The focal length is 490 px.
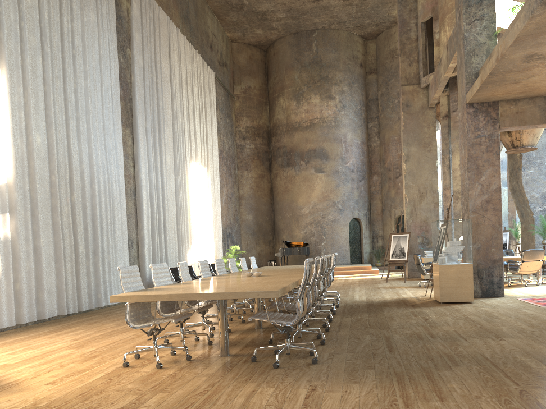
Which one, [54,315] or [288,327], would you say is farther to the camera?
[54,315]

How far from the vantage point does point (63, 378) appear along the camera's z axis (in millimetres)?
4454

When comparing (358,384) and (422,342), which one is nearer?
(358,384)

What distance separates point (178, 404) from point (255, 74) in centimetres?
2398

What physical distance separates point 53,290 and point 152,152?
19.9 ft

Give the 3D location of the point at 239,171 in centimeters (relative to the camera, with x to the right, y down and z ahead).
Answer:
(-167, -159, 2502)

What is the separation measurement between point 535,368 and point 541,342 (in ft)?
4.11

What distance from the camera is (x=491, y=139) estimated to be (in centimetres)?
998

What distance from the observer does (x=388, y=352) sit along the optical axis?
4981 millimetres

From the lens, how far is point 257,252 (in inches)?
982

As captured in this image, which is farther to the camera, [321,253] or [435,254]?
[435,254]

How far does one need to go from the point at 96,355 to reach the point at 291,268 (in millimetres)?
4945

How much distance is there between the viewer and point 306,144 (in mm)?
24297

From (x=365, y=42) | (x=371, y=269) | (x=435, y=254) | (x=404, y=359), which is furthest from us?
(x=435, y=254)

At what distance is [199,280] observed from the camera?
6.70m

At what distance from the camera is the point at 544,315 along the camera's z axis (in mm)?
7047

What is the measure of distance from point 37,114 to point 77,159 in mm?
1341

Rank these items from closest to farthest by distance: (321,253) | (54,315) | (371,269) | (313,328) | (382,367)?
1. (382,367)
2. (313,328)
3. (54,315)
4. (371,269)
5. (321,253)

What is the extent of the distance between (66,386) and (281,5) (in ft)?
68.2

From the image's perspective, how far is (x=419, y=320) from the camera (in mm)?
7138

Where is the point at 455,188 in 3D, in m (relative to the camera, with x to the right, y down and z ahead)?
(5.79, -0.48, 15.96)

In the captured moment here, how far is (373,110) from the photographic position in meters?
25.8

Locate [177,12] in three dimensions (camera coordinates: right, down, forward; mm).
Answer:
(-3275, -6492, 17857)
